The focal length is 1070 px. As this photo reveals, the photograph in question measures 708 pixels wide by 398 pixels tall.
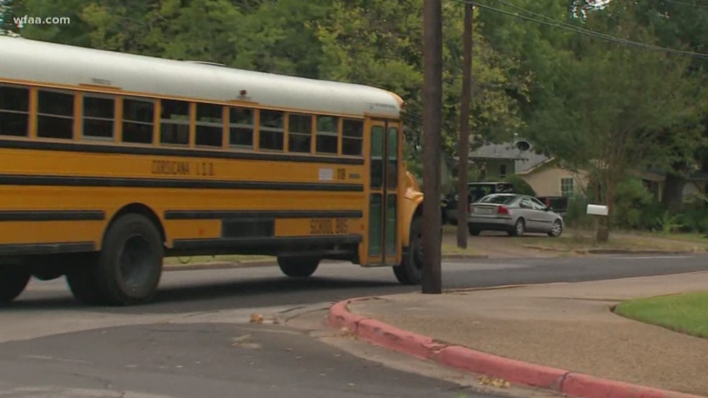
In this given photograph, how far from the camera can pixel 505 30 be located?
33500 millimetres

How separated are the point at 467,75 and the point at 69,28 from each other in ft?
34.9

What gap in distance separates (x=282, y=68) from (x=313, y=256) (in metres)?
11.6

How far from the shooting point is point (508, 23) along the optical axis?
112 ft

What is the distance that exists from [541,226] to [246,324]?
26213mm

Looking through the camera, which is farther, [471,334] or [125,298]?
[125,298]

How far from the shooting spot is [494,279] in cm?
1958

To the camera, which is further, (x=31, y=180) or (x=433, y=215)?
(x=433, y=215)

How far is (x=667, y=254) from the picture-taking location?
33.0 meters

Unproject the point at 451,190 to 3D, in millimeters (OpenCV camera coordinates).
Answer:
(3924, -324, 42875)

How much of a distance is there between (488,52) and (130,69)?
20466 mm

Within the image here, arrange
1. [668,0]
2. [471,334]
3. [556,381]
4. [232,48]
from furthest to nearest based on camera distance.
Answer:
[668,0] → [232,48] → [471,334] → [556,381]

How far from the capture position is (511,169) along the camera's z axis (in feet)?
210

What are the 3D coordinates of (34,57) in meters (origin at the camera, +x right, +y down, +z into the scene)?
(-3.58, -1.59, 11.98)

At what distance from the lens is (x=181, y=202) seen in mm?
13805

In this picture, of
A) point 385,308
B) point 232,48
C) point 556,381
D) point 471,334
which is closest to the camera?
point 556,381

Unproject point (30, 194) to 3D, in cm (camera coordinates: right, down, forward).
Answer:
(-363, -6, 1197)

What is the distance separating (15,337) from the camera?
10367mm

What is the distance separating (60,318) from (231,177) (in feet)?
11.3

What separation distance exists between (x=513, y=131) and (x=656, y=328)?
2373cm

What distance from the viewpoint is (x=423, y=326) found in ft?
36.2

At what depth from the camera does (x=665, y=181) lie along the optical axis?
5172cm

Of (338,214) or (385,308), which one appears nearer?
(385,308)
